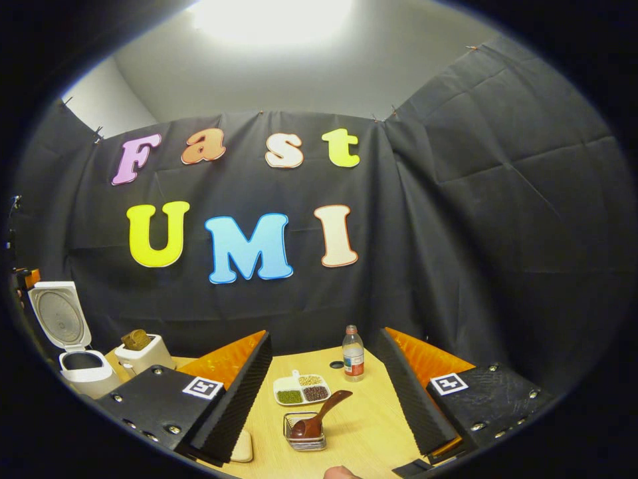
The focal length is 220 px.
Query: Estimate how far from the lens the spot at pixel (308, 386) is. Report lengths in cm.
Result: 49.8
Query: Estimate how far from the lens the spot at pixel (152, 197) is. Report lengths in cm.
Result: 76.7
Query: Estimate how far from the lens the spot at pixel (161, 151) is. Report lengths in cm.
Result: 79.1
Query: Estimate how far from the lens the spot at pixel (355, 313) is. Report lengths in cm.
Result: 95.6
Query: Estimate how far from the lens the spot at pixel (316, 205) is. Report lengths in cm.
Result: 100.4
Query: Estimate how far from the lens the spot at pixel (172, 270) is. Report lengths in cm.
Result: 77.8
